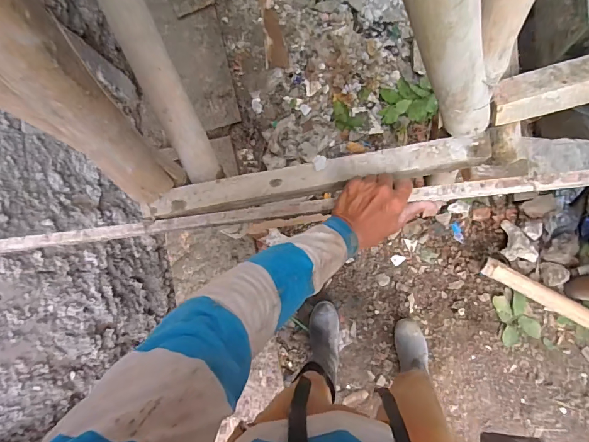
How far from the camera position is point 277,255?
411mm

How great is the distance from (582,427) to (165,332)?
4.709 ft

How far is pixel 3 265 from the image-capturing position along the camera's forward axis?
740 millimetres

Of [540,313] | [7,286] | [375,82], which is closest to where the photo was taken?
[7,286]

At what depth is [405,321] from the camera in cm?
122.2

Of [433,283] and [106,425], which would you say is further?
[433,283]

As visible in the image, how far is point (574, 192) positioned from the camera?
111.6cm

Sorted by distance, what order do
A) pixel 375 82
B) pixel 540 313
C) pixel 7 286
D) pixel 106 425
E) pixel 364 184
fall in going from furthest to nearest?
pixel 375 82
pixel 540 313
pixel 7 286
pixel 364 184
pixel 106 425

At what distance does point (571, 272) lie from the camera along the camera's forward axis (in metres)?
1.179

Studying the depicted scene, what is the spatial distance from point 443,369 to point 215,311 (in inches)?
45.30

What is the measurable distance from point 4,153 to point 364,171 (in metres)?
0.733

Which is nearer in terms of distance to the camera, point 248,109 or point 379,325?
point 379,325

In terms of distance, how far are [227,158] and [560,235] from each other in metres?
1.185

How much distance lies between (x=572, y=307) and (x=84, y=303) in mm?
1391

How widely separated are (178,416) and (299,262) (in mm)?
204

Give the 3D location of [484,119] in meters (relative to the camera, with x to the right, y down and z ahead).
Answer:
(0.257, -0.136, 0.476)

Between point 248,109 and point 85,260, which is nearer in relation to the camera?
point 85,260

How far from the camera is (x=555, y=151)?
2.638ft

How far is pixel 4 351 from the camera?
710mm

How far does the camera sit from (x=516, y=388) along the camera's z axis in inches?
45.62

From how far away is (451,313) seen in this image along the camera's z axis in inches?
48.32

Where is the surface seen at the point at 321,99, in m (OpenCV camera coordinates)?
(0.109, -0.467, 1.419)

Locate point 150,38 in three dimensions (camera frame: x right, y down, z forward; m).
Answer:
(-0.200, -0.258, 0.545)
